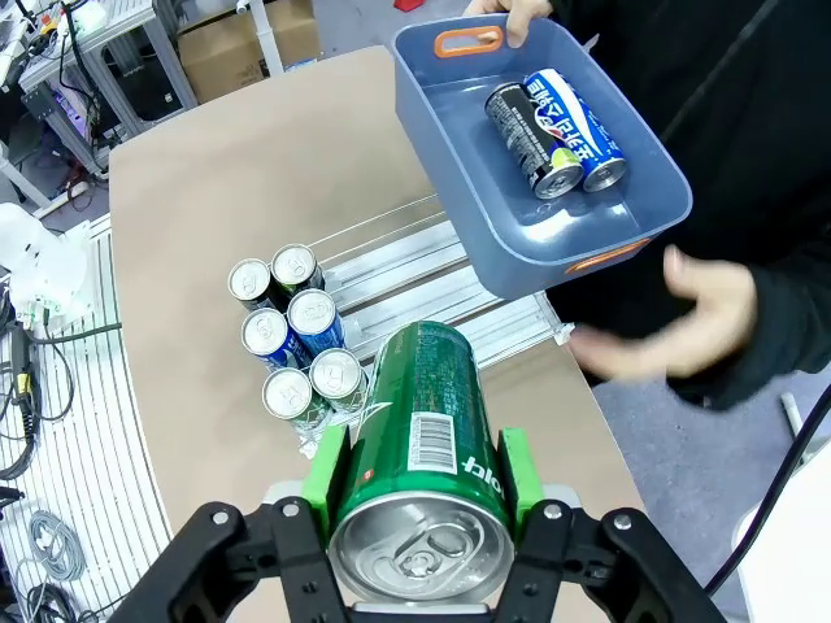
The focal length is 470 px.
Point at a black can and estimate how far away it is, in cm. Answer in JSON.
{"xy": [252, 284], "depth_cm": 51.1}
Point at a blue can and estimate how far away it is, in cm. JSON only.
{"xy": [564, 116], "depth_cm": 39.6}
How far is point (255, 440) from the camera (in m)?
0.58
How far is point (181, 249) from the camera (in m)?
0.67
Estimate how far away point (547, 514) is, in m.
0.11
